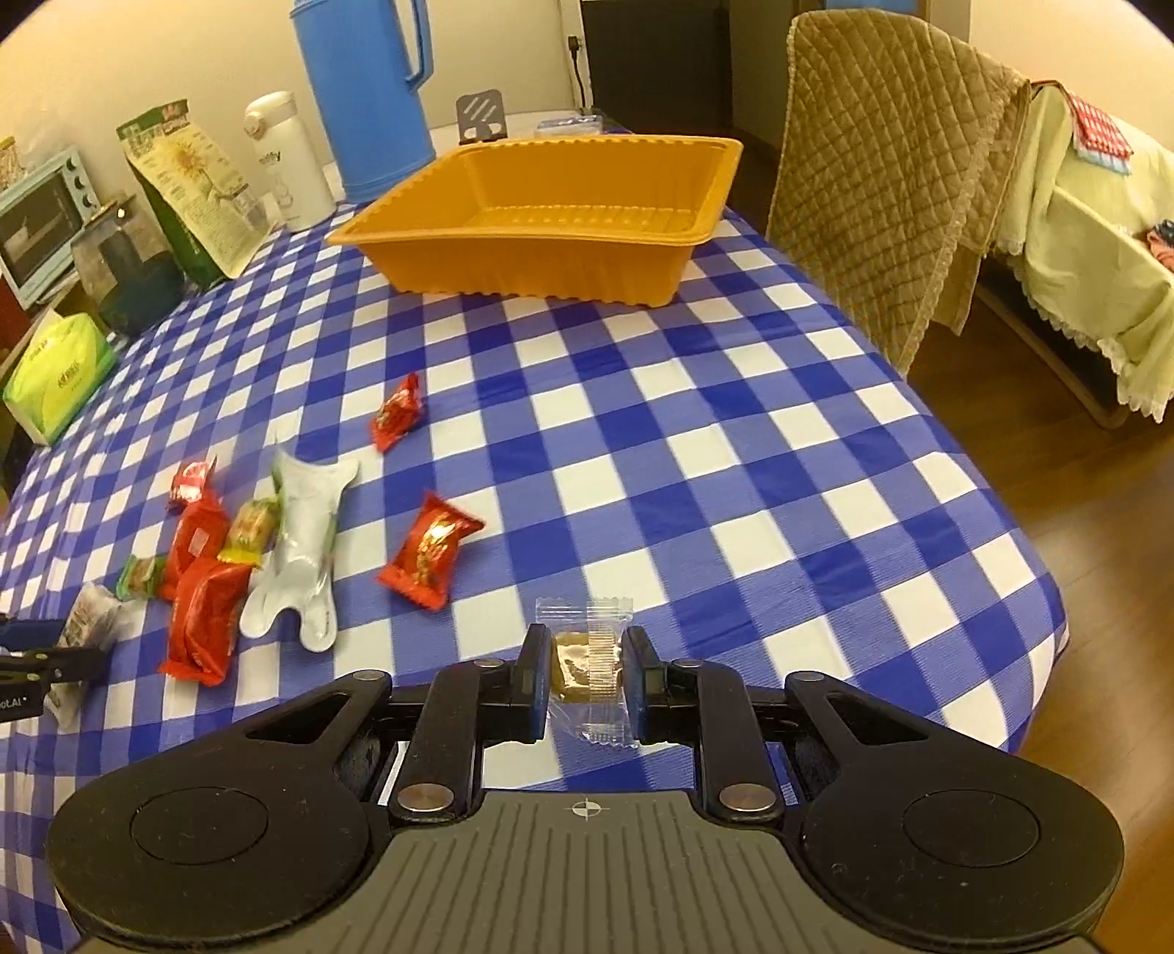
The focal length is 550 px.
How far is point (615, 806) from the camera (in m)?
0.057
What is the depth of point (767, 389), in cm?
27.8
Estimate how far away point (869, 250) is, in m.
0.704
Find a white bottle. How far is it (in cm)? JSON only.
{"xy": [281, 161], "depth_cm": 46.6}
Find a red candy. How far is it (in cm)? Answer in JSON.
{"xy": [428, 551], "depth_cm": 22.0}
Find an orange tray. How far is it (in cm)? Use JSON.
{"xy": [527, 264], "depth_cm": 32.5}
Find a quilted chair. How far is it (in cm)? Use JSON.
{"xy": [881, 161], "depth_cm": 59.9}
